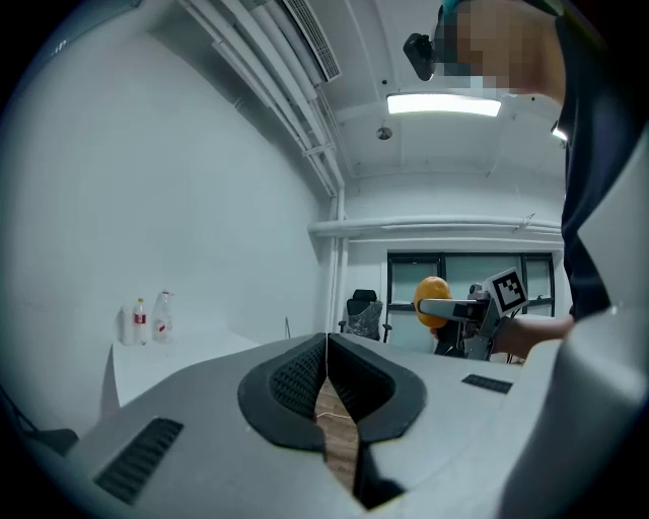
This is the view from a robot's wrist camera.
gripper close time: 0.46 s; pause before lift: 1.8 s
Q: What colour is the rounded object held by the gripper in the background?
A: The rounded object is orange-yellow.
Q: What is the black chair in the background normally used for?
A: Sitting on
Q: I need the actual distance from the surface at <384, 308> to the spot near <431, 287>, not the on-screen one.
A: 7 ft
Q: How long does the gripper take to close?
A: The gripper takes 0.46 s to close.
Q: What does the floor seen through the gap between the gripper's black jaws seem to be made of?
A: It seems to be made of wood or a wood-look material.
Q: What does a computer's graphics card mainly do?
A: A graphics card mainly processes and produces the images shown on a screen.
